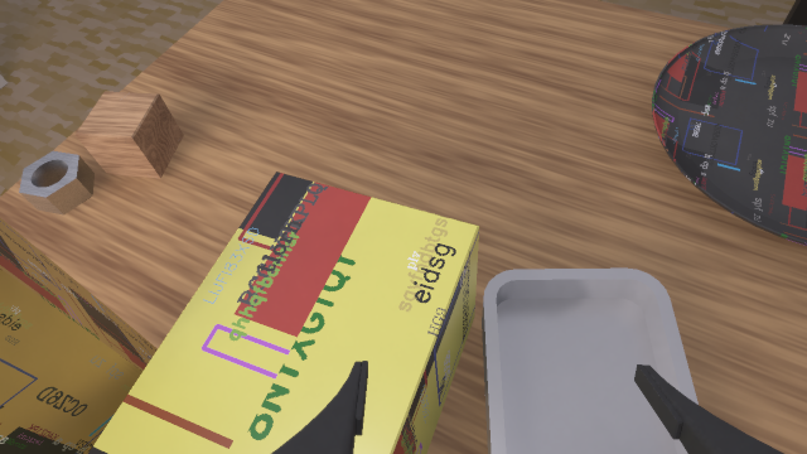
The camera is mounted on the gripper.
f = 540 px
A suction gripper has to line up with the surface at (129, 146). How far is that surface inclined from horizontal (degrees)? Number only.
90
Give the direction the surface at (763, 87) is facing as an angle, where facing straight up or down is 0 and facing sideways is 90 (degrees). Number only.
0
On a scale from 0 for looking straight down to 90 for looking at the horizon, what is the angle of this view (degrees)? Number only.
35
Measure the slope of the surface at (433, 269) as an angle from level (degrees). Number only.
0
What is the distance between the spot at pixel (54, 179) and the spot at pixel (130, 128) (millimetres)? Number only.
84
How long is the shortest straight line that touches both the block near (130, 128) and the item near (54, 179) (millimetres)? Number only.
10
